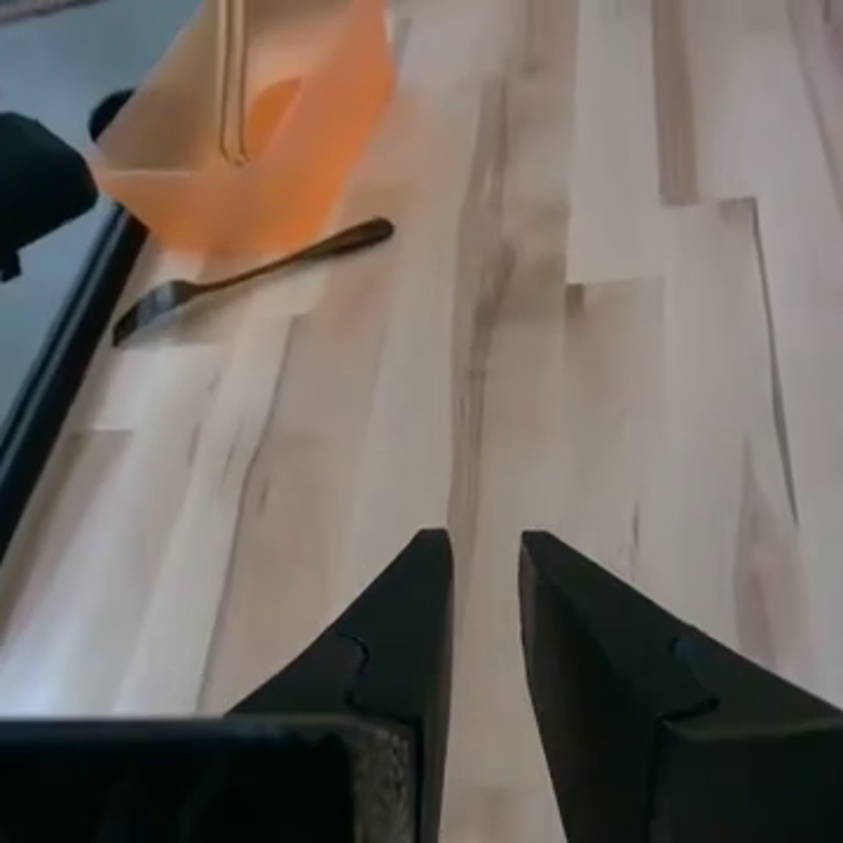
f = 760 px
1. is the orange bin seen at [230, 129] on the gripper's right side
Nope.
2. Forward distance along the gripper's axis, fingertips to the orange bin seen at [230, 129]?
42.2 centimeters.
